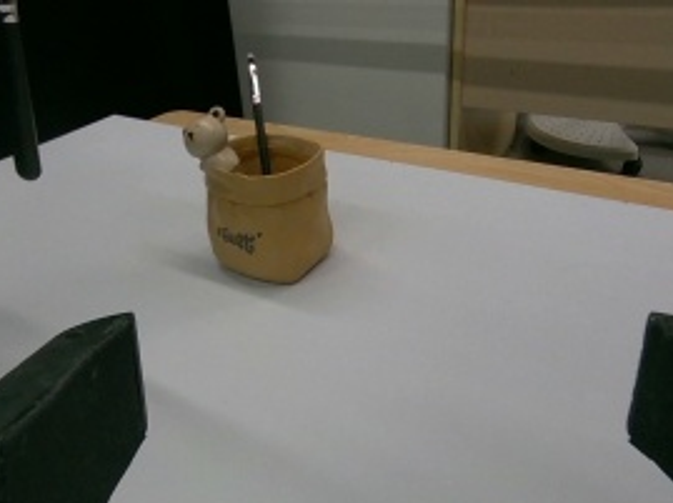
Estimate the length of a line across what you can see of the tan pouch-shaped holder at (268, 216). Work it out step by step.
True size ≈ 7.5 cm
Edge pixels: (207, 212), (325, 206)
Size in pixels = √((325 − 207)² + (212 − 206)²) = 118 px
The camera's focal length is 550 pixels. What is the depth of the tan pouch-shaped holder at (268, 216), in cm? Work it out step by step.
Depth = focal length × true size / size in pixels = 550 × 7.5 / 118 = 35.0 cm
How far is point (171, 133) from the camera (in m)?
0.623
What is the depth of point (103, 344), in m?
0.078
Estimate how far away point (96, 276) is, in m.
0.384
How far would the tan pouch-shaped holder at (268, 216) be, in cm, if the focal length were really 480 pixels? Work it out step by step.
Depth = focal length × true size / size in pixels = 480 × 7.5 / 118 = 30.5 cm
